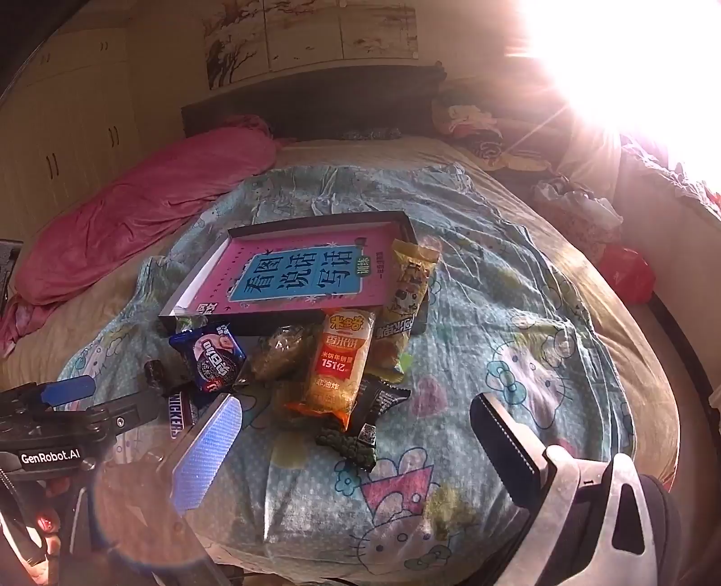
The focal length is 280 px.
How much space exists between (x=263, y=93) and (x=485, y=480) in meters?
2.49

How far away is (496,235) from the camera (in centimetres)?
39.5

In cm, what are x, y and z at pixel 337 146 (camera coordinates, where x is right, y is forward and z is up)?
(-10.9, 130.8, 92.2)

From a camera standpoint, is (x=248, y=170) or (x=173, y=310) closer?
(x=173, y=310)

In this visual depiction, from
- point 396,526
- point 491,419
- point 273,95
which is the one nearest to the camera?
point 491,419

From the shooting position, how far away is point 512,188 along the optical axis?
1.31m

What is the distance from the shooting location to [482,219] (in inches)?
18.20

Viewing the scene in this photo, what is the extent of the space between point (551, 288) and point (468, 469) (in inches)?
10.10

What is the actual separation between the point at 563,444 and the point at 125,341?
0.50 metres

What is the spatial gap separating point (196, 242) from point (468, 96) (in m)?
1.74

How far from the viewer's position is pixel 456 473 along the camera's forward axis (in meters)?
0.17

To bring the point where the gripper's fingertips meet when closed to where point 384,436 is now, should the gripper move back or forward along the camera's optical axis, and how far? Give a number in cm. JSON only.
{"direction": "forward", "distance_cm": 6.8}

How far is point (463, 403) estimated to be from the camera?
0.20m

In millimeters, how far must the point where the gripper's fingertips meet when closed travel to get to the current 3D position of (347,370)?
63

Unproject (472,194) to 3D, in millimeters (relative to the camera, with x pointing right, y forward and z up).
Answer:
(272, 574, 290)

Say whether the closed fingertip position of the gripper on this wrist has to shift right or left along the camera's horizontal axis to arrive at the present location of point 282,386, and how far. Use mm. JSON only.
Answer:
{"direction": "left", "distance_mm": 61}

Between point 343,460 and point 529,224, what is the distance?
512 millimetres

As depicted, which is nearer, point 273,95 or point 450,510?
point 450,510

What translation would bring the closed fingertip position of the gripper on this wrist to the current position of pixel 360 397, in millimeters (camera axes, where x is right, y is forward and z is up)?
(1, 69, -24)

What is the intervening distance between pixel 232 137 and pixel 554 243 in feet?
3.49

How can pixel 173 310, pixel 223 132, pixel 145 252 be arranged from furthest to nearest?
pixel 223 132
pixel 145 252
pixel 173 310

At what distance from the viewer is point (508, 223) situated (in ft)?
1.36

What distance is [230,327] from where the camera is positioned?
0.866 feet

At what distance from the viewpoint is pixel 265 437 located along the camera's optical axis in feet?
0.65

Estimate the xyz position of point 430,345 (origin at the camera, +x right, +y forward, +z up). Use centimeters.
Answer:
(6.8, 25.2, -2.8)

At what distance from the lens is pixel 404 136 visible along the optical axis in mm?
1609

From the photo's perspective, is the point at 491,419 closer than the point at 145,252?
Yes
